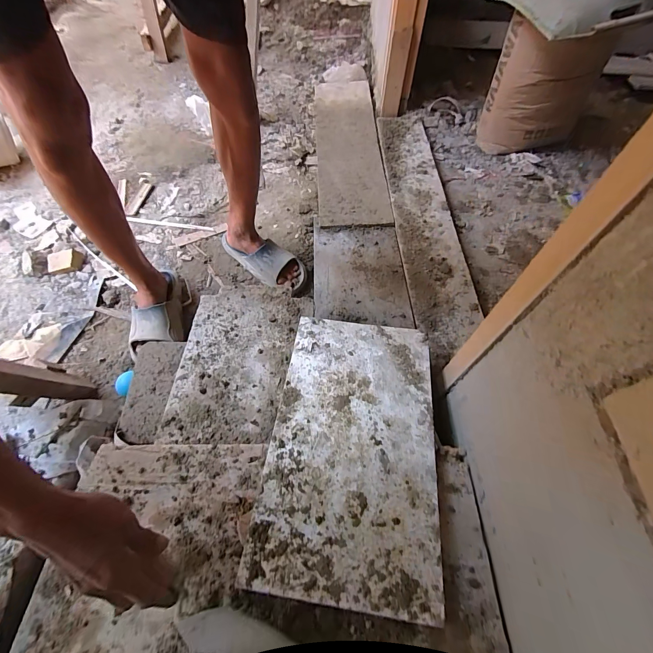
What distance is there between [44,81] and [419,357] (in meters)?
0.675

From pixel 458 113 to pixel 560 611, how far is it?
160.8 cm

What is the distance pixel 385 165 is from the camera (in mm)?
1154

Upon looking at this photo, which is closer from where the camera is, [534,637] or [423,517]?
[534,637]

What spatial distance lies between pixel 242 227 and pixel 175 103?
0.963 metres

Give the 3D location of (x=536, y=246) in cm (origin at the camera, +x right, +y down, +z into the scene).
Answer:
(67.6, -25.8, 101.9)

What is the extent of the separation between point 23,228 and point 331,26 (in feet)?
5.949

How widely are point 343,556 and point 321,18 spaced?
8.051ft

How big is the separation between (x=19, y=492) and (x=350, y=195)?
42.02 inches

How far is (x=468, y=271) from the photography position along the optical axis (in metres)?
0.914

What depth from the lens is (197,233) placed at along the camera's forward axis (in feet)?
3.330

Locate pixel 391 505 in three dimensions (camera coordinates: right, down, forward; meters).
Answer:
(0.090, 0.246, 0.437)

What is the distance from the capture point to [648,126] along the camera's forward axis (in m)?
0.220

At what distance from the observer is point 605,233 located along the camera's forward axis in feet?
0.824

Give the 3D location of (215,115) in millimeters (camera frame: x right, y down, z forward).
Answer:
(-212, -405, 609)

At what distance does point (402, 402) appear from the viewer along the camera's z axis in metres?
0.529

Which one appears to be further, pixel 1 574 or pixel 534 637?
pixel 1 574

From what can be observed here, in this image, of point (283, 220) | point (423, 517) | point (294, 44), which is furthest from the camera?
point (294, 44)

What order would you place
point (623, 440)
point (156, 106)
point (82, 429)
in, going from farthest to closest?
point (156, 106) → point (82, 429) → point (623, 440)

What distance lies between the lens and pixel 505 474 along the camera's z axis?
394mm

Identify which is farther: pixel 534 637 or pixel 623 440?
pixel 534 637

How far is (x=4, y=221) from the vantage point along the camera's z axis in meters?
1.067

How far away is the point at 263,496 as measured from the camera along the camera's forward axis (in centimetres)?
44.7
